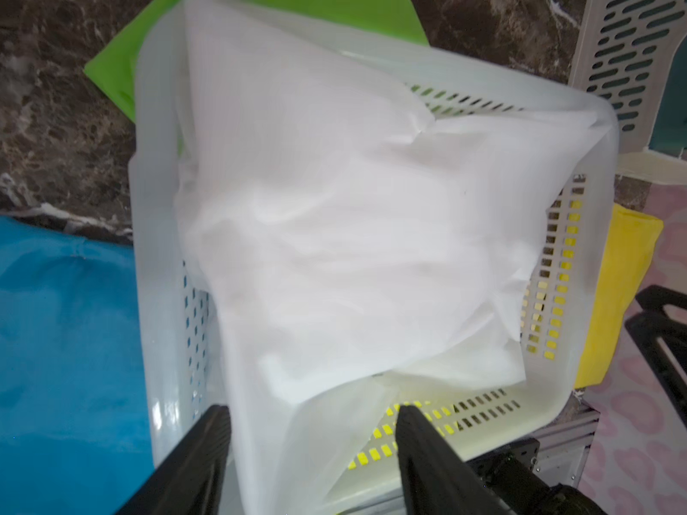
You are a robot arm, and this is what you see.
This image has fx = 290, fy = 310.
**Question:** How far is the spot at (x=56, y=425) from the spot at (x=573, y=171)?
[A] 453 mm
[B] 892 mm
[C] 230 mm
[D] 1756 mm
**Answer:** A

**Question:** Compare the spot at (x=56, y=425) with the spot at (x=510, y=489): which one is closer to the camera?
[A] the spot at (x=56, y=425)
[B] the spot at (x=510, y=489)
**Answer:** A

**Question:** From the camera's viewpoint, is the spot at (x=530, y=404) closer in than the spot at (x=430, y=262)?
[A] Yes
[B] No
**Answer:** B

**Question:** How much distance lies between the spot at (x=413, y=176) and the spot at (x=510, y=489), point to point?
[A] 538 mm
[B] 298 mm
[C] 971 mm
**Answer:** A

**Question:** What's the length of the vector from the spot at (x=55, y=194) to the spot at (x=430, y=262)?
[A] 557 mm
[B] 387 mm
[C] 187 mm
[D] 269 mm
**Answer:** D

**Question:** In this picture, how far from the camera is the spot at (x=573, y=171)?
[A] 278 mm
[B] 1048 mm
[C] 2033 mm
[D] 540 mm
**Answer:** A

**Question:** Checking: how far is the spot at (x=413, y=176) from my camera right now?
[A] 182 mm
[B] 616 mm
[C] 335 mm
**Answer:** A

